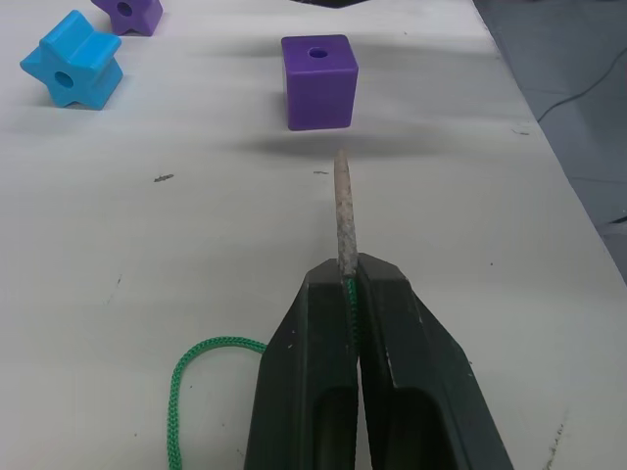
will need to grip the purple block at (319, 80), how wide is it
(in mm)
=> 29 mm.
